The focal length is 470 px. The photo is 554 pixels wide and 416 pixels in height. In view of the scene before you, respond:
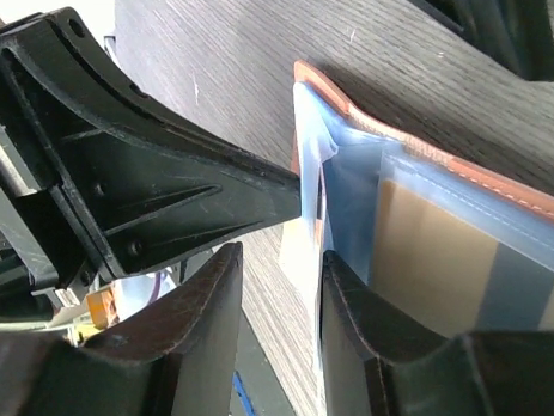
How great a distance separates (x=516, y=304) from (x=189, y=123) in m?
0.138

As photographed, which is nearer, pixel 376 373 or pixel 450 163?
pixel 376 373

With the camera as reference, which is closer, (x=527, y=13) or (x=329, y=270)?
(x=527, y=13)

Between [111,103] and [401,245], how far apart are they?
0.111m

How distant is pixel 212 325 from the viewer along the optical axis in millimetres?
88

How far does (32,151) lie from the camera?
155mm

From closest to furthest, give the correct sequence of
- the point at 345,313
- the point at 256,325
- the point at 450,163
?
the point at 345,313 < the point at 450,163 < the point at 256,325

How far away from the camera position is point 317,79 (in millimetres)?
177

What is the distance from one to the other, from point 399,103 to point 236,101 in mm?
138

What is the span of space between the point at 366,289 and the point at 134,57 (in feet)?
1.520

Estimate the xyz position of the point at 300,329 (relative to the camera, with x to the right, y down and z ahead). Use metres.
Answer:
(0.012, 0.060, 0.234)

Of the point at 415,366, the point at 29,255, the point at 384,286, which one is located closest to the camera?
the point at 415,366

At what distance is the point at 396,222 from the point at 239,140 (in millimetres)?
157

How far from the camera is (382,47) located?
0.494 feet

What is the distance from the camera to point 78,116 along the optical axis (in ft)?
0.540

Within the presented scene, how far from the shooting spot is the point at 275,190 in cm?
18.7

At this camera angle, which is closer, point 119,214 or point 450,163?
point 450,163

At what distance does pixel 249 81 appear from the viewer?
24.7 centimetres

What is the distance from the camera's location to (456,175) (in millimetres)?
114

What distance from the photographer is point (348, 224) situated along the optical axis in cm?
14.4

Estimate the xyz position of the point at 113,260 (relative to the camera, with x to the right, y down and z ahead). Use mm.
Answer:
(-64, 20, 184)

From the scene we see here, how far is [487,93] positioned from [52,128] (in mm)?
136

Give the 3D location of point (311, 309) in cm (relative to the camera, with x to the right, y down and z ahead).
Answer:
(1.6, 4.7, 22.1)
